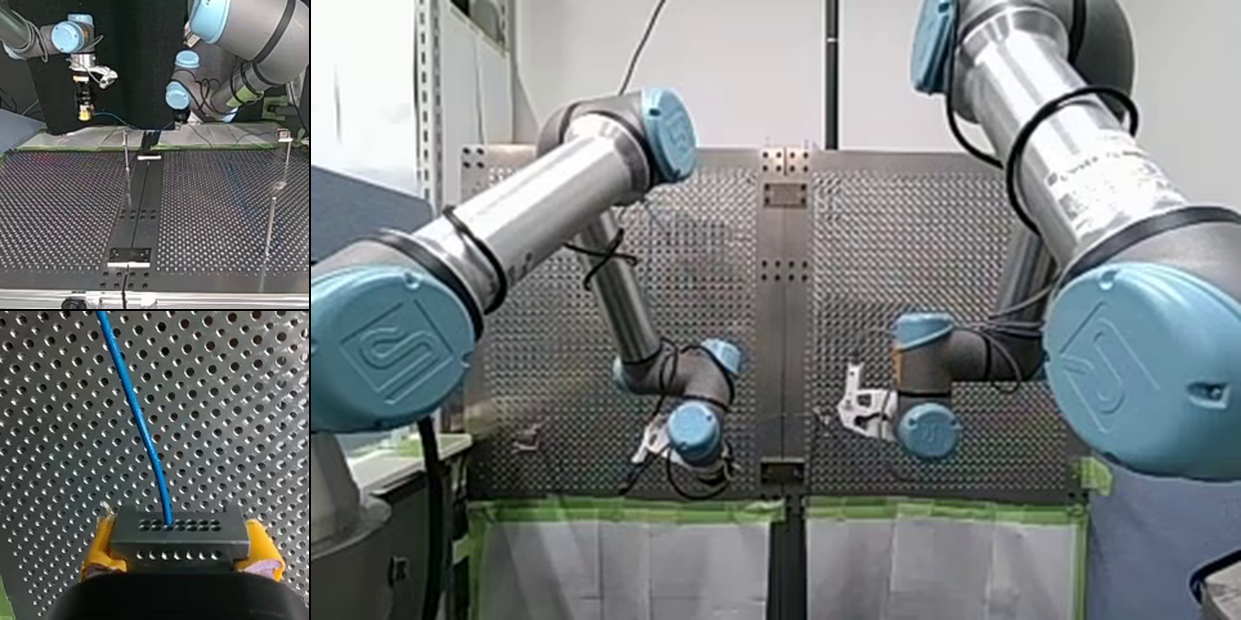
**Depth estimate for the spot at 279,467, please. Use mm.**
~384 millimetres

**What is the true 3D distance from the spot at 14,558 to the spot at 81,350? Use mm.**
~270 millimetres

**How distant is the spot at 205,484 from the spot at 258,391? Use mm.**
~108 millimetres

**How far is the spot at 258,391 from where the picture was taken? Use mm.**
~352 millimetres

**How far does the camera sit from the spot at 295,464? Use mm.**
~379 millimetres

**What depth would a depth sensor at the camera report for the spot at 205,484? Use mm.**
~400 millimetres

**Which one is more distant from the lens: the spot at 14,558 or the spot at 157,445?**
the spot at 14,558

**Please give distance of the spot at 295,464 from the spot at 157,445. Use mm.**
~138 millimetres

